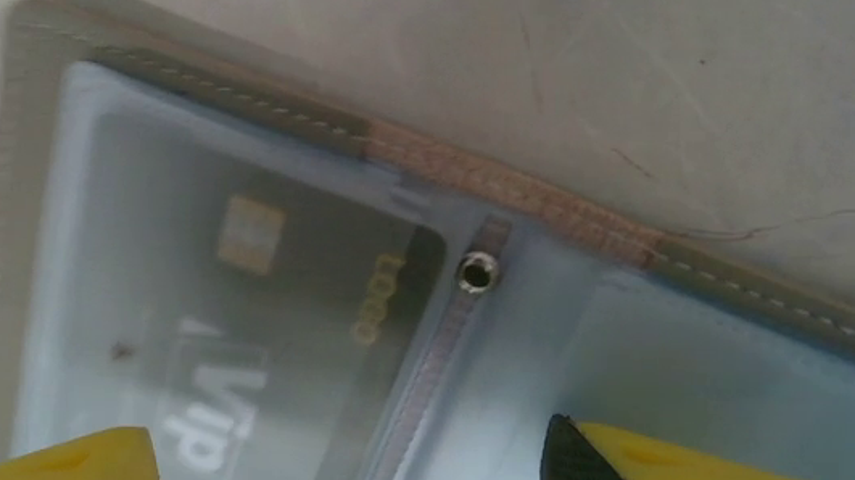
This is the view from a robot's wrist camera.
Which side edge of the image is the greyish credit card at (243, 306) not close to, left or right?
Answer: right
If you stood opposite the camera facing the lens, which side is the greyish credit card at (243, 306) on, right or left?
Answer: right
